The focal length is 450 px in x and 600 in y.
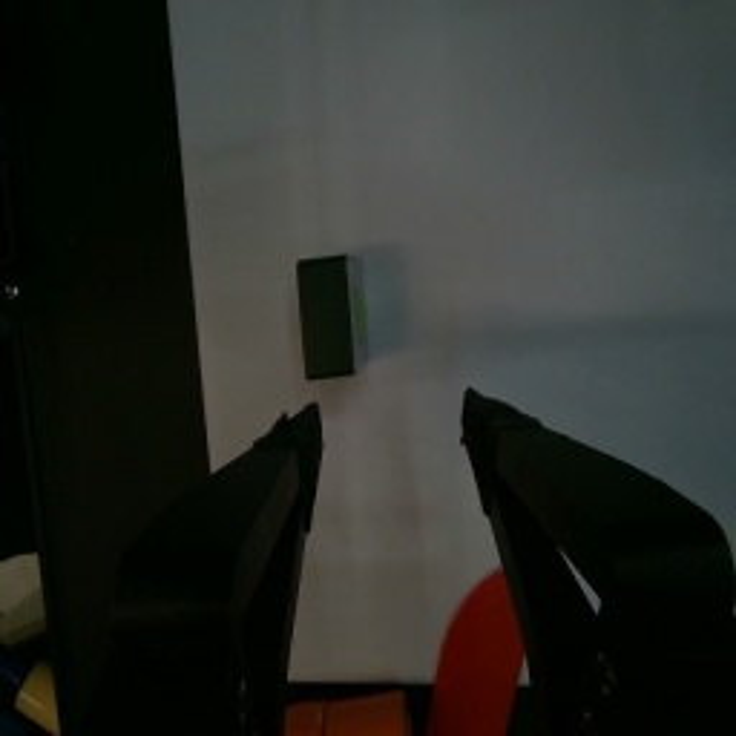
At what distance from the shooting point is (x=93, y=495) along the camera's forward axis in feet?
0.80

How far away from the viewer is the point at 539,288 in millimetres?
203

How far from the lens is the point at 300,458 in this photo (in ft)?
0.39

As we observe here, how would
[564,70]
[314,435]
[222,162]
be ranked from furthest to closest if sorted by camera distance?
[222,162], [564,70], [314,435]

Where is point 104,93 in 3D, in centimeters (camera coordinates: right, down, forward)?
(-13.2, -10.2, 22.1)

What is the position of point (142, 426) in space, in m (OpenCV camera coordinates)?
(-0.120, 0.023, 0.235)

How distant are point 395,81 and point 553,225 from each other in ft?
0.28

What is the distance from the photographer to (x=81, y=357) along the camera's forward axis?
236 mm

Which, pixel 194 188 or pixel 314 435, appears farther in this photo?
pixel 194 188

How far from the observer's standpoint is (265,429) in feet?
0.74

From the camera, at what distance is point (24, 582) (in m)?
0.26

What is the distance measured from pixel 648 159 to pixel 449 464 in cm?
13.3

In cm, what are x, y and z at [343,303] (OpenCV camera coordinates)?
(-1.1, -2.0, 18.0)

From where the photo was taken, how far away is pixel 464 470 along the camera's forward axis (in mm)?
215

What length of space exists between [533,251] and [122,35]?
0.21 m

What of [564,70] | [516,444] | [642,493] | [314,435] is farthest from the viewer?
[564,70]

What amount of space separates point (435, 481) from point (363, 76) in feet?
0.48

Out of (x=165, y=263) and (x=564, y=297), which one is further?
(x=165, y=263)

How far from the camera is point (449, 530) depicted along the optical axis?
21.9 cm

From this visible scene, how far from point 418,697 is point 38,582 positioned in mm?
218

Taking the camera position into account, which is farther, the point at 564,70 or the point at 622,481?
the point at 564,70

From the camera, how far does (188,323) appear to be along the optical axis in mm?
226

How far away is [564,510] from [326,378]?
116mm
